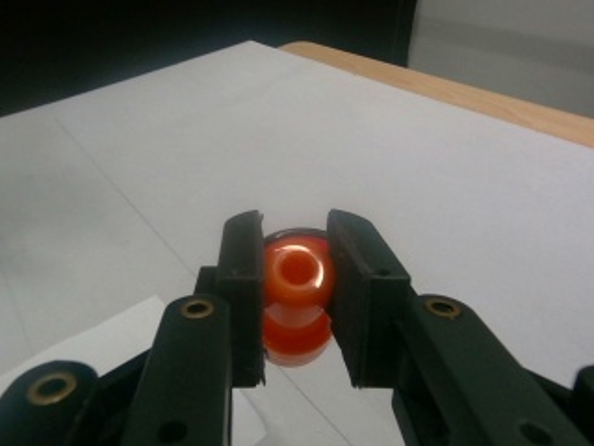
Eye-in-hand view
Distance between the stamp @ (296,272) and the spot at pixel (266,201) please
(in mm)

approximately 202 millimetres

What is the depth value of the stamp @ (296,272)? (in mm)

approximately 87 millimetres

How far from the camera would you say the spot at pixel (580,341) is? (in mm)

approximately 200 millimetres

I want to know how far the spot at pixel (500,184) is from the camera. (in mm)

approximately 295 millimetres

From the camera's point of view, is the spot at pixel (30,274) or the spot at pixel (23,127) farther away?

the spot at pixel (23,127)

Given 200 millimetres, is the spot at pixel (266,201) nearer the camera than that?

no

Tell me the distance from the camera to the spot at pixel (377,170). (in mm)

approximately 314 millimetres

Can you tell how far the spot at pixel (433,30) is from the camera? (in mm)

approximately 1566 millimetres

